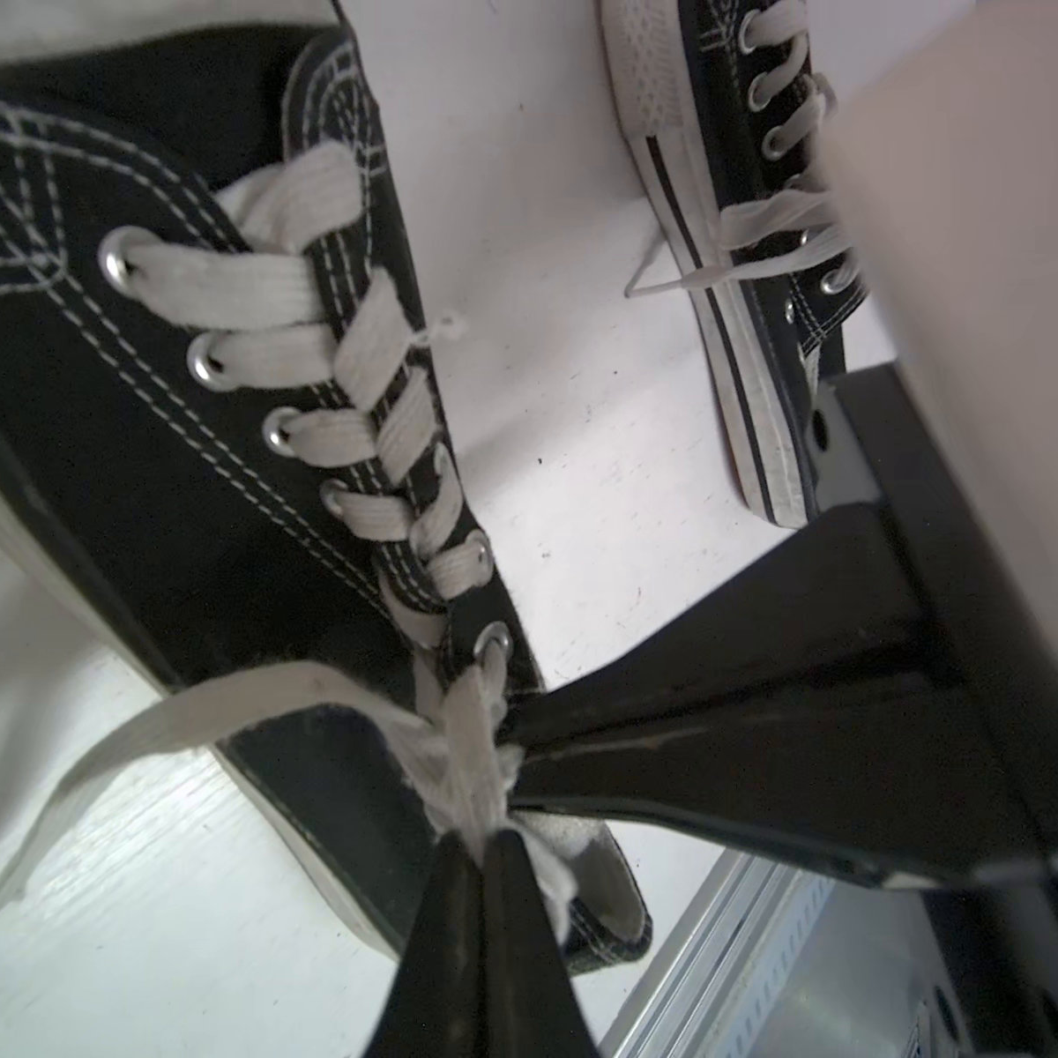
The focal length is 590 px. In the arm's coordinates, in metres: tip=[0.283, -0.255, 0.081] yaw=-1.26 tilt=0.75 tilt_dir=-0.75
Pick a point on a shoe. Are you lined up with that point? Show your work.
Shoe: pixel (725, 100)
Spot straight below the gripper: (363, 748)
Offset right in the picture ≈ 0.124 m
Offset up in the picture ≈ 0.159 m
Picture right, in the arm's axes = (cos(yaw), sin(yaw)) = (cos(-1.26), sin(-1.26)) = (0.306, -0.952)
Picture up, in the arm's axes = (-sin(yaw), cos(yaw)) = (0.952, 0.306)
Move = offset right × picture right + offset up × picture up = 0.124 × (0.306, -0.952) + 0.159 × (0.952, 0.306) = (0.189, -0.069) m
Target = tip + move = (0.283, -0.255) + (0.189, -0.069) = (0.472, -0.324) m
Length of the move = √(0.189² + (-0.069)²) = 0.201 m
Lined up (within 0.02 m)? 0.201 ≥ 0.02, so no
